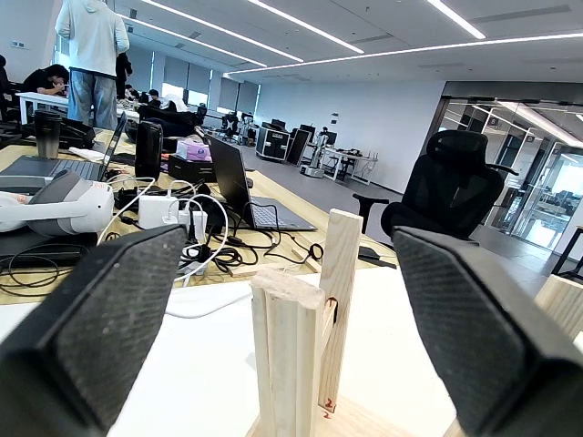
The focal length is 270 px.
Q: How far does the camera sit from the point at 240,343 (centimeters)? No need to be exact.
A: It's 39 centimeters away.
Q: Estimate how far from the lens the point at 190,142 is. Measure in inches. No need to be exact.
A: About 46 inches from the camera.
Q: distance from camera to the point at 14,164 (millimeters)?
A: About 831 millimeters from the camera.
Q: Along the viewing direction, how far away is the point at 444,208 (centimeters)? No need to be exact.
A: Its depth is about 136 centimeters.
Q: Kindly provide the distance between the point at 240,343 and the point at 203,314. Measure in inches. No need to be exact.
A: approx 3 inches
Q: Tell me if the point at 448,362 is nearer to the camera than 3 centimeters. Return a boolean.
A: false
